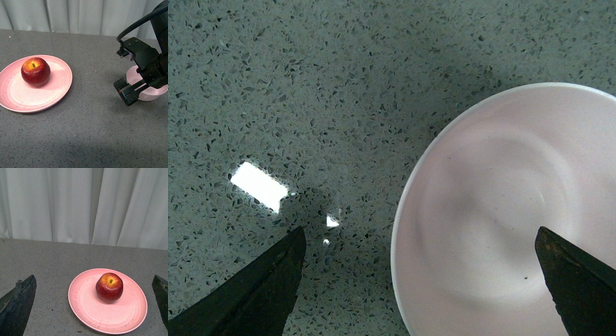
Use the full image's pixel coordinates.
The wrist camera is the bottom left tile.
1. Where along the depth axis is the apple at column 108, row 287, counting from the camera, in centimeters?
37.8cm.
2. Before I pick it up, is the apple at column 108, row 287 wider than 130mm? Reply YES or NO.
NO
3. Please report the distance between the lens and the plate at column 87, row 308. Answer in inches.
Maybe 15.6in.
